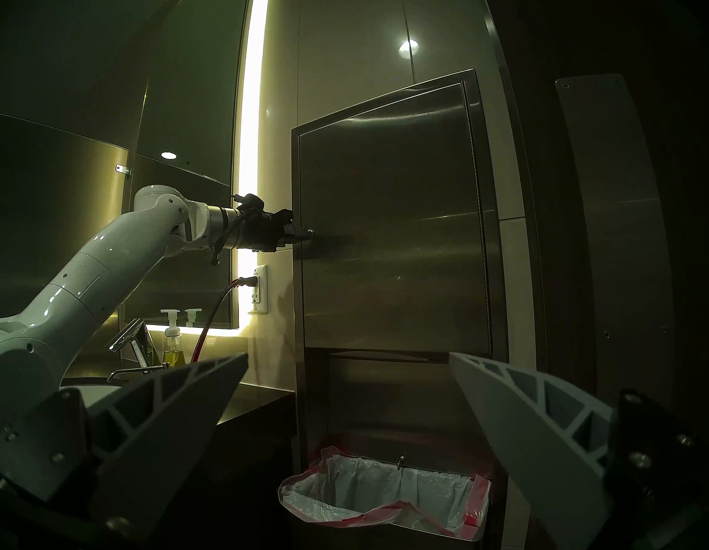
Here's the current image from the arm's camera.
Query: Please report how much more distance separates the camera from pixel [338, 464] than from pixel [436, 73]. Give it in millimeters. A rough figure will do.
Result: 106 mm.
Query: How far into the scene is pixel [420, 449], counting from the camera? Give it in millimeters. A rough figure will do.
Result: 596 mm.
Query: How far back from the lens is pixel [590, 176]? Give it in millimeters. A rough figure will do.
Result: 233 mm.
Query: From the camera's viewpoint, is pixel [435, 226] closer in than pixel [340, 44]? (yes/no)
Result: Yes.
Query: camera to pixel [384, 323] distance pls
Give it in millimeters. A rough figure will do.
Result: 572 mm.
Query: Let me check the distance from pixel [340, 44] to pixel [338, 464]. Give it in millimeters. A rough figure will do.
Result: 1006 mm.
